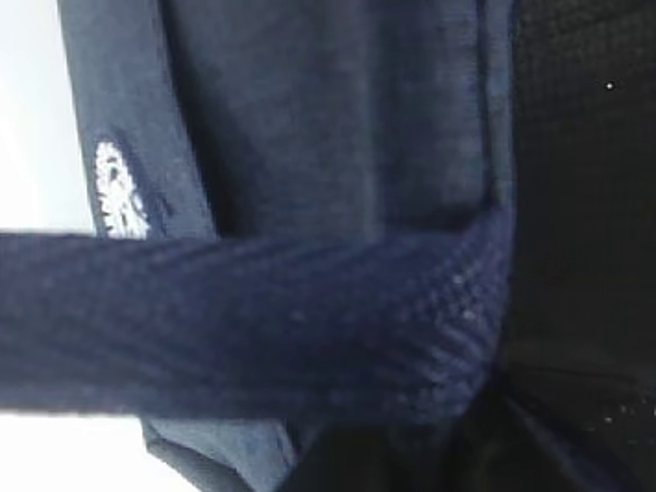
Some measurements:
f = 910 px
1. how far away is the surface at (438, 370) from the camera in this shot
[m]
about 0.087 meters
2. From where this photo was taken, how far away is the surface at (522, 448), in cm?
about 9.2 centimeters
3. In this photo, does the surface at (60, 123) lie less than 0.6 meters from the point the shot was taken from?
yes
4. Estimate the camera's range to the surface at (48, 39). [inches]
about 11.5 inches
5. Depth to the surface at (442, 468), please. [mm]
about 93 millimeters
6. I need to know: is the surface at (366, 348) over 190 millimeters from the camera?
no
